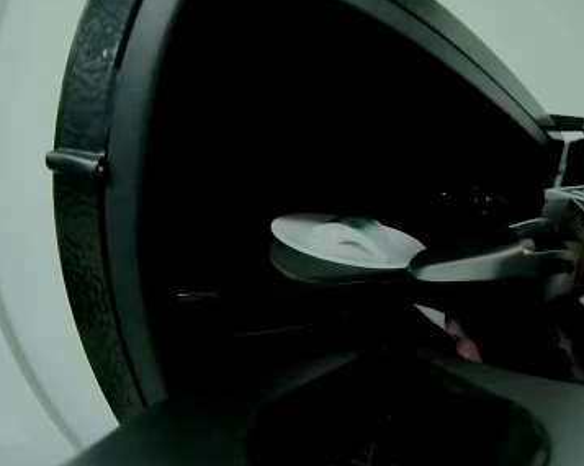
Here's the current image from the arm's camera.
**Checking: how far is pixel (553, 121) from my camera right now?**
It's about 0.140m away.

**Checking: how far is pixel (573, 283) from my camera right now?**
It's about 0.085m away.

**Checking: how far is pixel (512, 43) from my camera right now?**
It's about 0.362m away.

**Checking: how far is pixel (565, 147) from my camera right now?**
It's about 0.149m away.

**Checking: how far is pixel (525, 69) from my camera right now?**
It's about 0.352m away.

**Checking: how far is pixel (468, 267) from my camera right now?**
It's about 0.118m away.

